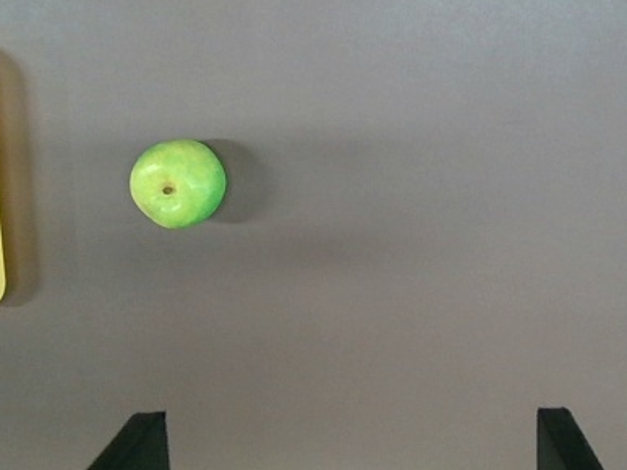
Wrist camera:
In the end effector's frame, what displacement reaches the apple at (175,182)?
left by 6.9 in; up by 1.0 in; forward by 15.3 in
